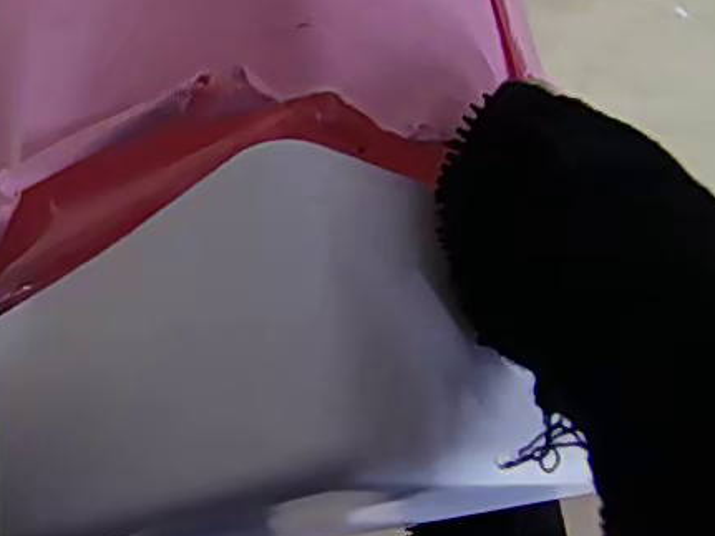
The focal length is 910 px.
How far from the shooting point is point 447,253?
0.093 meters

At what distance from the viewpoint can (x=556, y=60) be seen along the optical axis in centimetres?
31.2

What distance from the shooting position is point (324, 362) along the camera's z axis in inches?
3.30

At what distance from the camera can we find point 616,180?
0.080m

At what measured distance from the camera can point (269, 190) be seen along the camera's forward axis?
89 mm

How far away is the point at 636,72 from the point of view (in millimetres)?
330

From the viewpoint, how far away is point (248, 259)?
0.290 feet

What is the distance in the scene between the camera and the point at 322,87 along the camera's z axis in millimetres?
98

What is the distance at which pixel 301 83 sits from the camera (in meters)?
0.098
